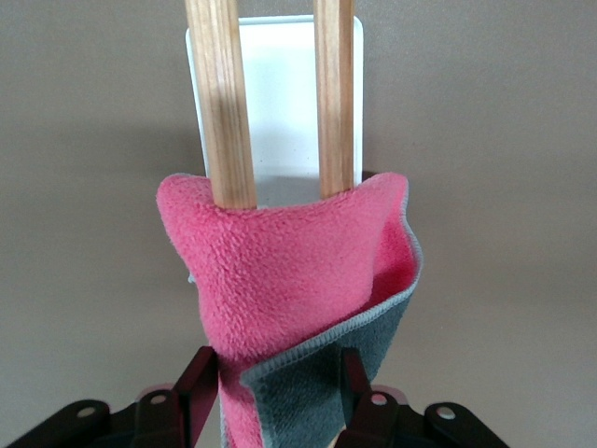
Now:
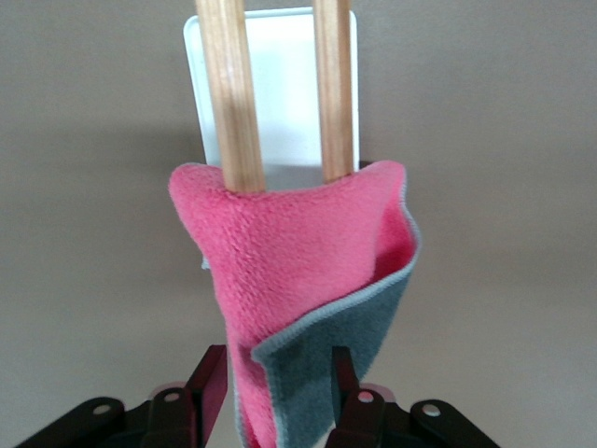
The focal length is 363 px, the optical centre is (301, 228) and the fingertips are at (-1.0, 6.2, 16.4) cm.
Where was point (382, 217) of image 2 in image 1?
[382, 232]
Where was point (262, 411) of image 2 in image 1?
[251, 437]
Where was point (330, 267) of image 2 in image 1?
[326, 287]
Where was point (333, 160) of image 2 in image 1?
[331, 175]
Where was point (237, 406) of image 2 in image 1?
[223, 430]
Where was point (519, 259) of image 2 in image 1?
[521, 273]
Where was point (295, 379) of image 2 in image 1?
[287, 405]
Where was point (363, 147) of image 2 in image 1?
[366, 158]
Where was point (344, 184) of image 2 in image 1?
[342, 200]
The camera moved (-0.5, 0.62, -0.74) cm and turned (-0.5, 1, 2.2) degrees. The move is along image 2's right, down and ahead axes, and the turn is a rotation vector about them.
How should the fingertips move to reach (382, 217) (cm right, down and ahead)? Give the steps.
Same point in image 1: (382, 232)
Lens distortion: small
With the camera's turn undone = (382, 232) rotated by (0.5, -1, -2.2) degrees = (375, 226)
Shift in y = 226 - 217 = 9 px, too small to triangulate
Depth by eye ≈ 19.6 cm
Right of the camera = (x - centre x) * depth / focal length = (382 - 301) * 19.6 / 363 = 4.4 cm
Down from the camera = (y - centre y) * depth / focal length = (217 - 228) * 19.6 / 363 = -0.6 cm
From the fingertips = (right, down, depth) - fingertips = (4.4, -0.6, 19.6) - (-1.0, 6.2, 16.4) = (5.4, -6.8, 3.2) cm
Between the fingers? no
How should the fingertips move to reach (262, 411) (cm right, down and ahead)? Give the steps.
Same point in image 1: (251, 437)
Lens distortion: small
With the camera's turn undone = (251, 437) rotated by (0.5, -1, -2.2) degrees = (253, 435)
Shift in y = 435 - 411 = 24 px
Pixels from centre = 435 - 228 = 207 px
Depth = (focal length * move down - pixels from centre * move ahead) / shift = (363 * 0.62 - 207 * (-0.74)) / 24 = (225.06 - (-153.18)) / 24 = 378.24 / 24 = 15.8 cm
Right of the camera = (x - centre x) * depth / focal length = (262 - 301) * 15.8 / 363 = -1.7 cm
Down from the camera = (y - centre y) * depth / focal length = (411 - 228) * 15.8 / 363 = 8.0 cm
From the fingertips = (right, down, depth) - fingertips = (-1.7, 8.0, 15.8) - (-1.0, 6.2, 16.4) = (-0.7, 1.8, -0.6) cm
Between the fingers? maybe
